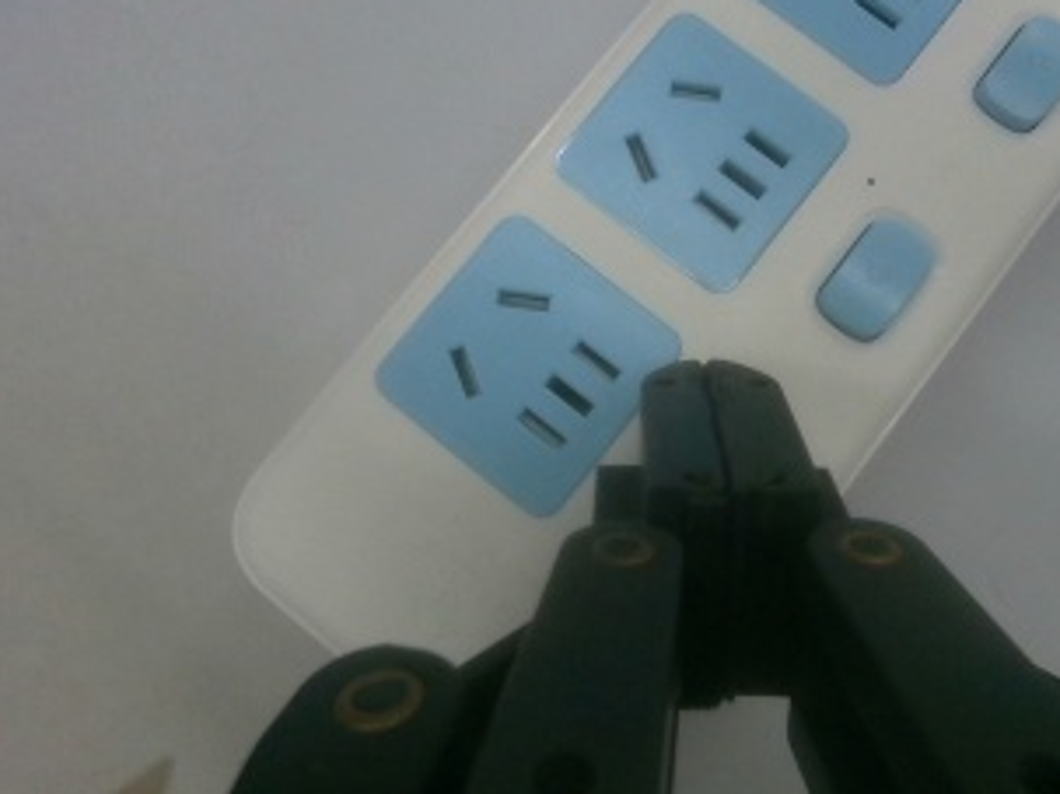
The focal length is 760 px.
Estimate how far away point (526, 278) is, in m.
0.114
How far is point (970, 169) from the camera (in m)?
0.117
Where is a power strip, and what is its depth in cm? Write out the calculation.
Position in the image: (767, 208)
Endpoints: (542, 130), (889, 424)
Size in the image = √((889 - 542)² + (424 - 130)²) = 455 px
True size ≈ 6.9 cm
Distance from the camera = focal length · true size / size in the image = 760 · 6.9 / 455 = 11.5 cm
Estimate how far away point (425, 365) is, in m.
0.113
